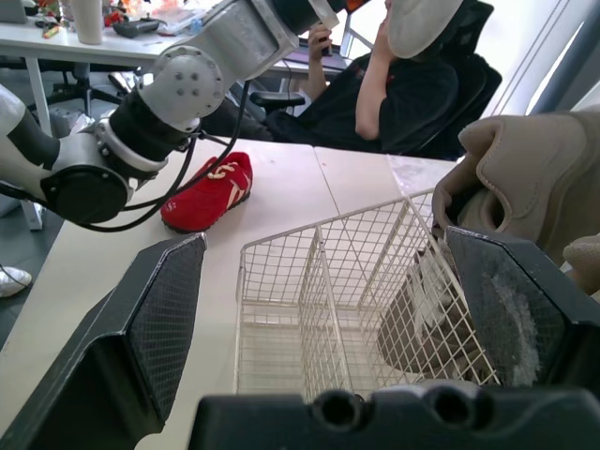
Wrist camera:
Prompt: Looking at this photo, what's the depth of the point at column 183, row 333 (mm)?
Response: 82 mm.

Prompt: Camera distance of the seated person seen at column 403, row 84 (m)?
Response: Roughly 0.964 m.

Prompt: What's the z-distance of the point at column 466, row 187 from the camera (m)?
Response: It's roughly 0.228 m from the lens.

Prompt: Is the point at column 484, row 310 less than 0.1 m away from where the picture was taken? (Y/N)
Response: Y

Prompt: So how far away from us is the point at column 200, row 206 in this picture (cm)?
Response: About 47.7 cm.

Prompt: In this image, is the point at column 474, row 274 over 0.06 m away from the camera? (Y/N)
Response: Y

